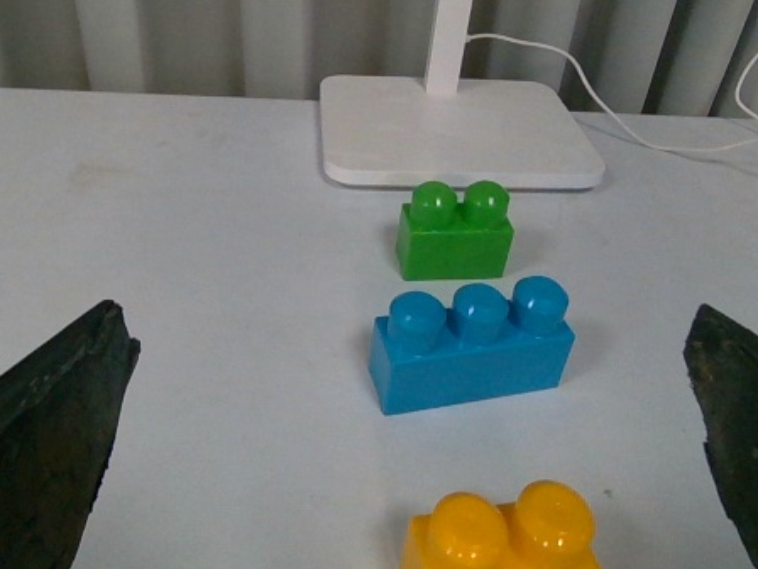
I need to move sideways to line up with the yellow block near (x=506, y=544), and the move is 2 in to the right.
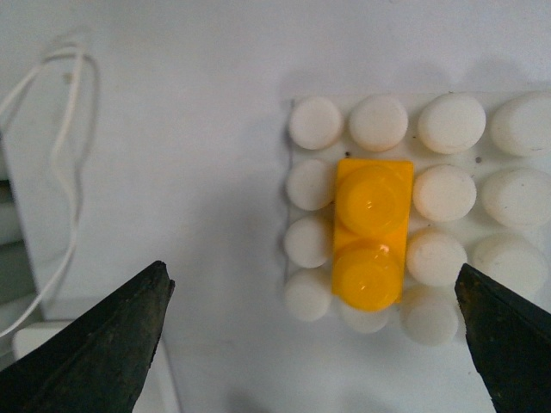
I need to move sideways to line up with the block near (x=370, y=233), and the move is 1 in to the right.
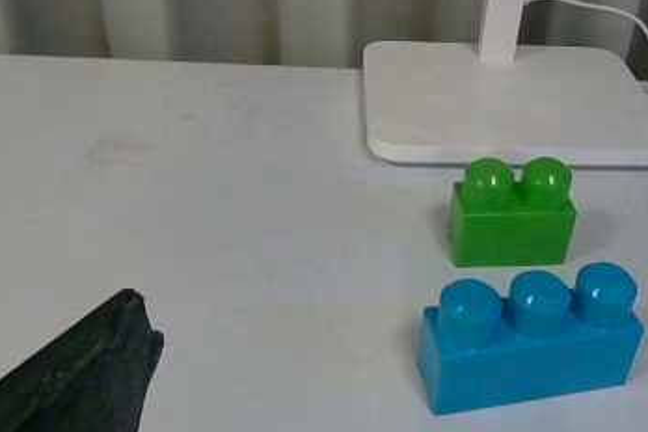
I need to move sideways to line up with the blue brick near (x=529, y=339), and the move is 2 in to the right.
